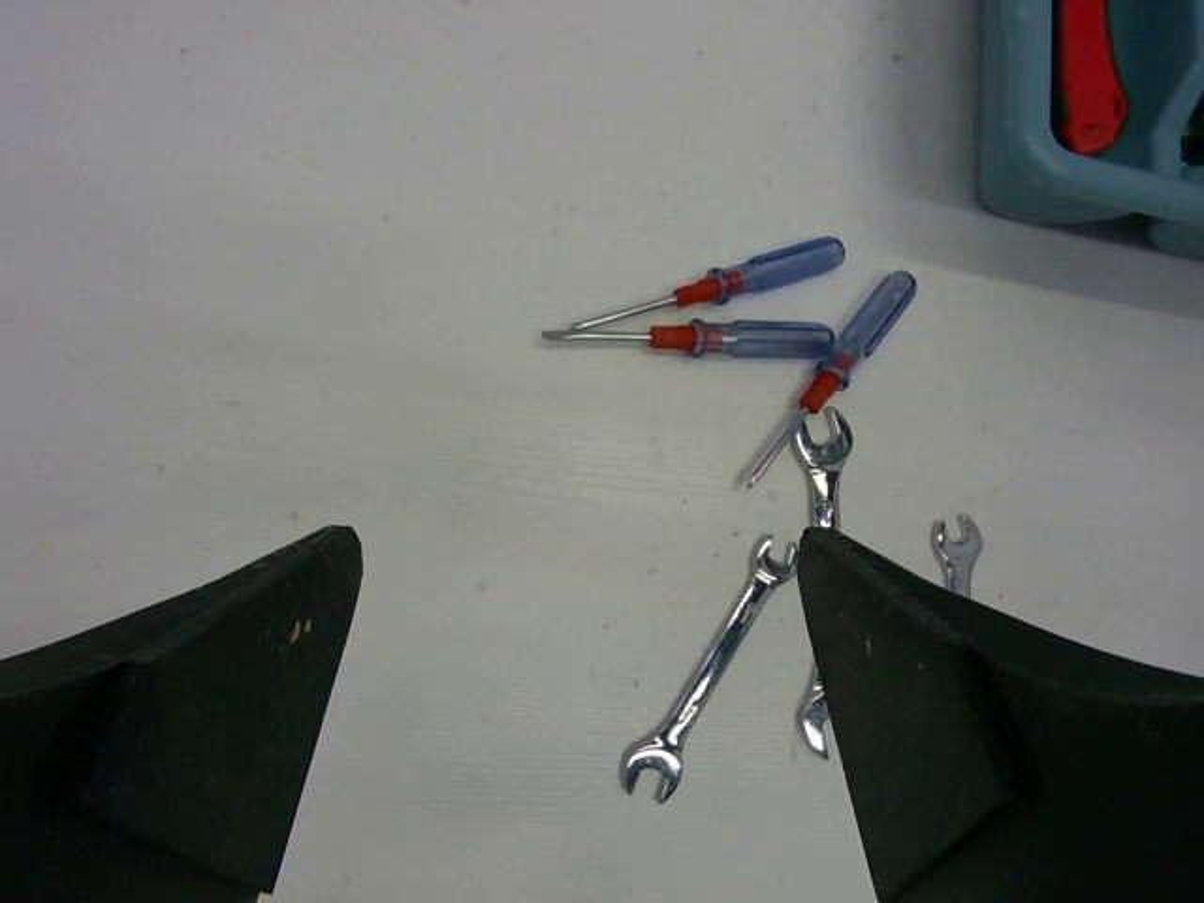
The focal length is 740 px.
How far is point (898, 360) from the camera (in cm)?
41.9
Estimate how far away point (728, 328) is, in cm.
38.4
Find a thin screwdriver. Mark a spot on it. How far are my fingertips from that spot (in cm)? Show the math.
Where the fingertips would meet: pixel (577, 542), depth ~ 14.9 cm
Thin screwdriver: pixel (792, 264), depth ~ 39.7 cm
Forward = object depth - fingertip depth = 39.7 - 14.9 = 24.8 cm
Right of the fingertips ~ 10.7 cm
Down from the fingertips ~ -12.3 cm
Straight-line distance = sqrt(forward**2 + right**2 + down**2) = sqrt(24.8**2 + 10.7**2 + (-12.3)**2) = 29.7 cm
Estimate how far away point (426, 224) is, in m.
0.368
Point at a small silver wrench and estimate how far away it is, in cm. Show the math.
Pixel: (659, 751)
Edge pixels: (652, 767), (768, 556)
Apparent size = sqrt((768 - 652)**2 + (767 - 556)**2) = 241 px
True size ~ 12.0 cm
Distance = focal length * true size / apparent size = 740 * 12.0 / 241 = 36.8 cm
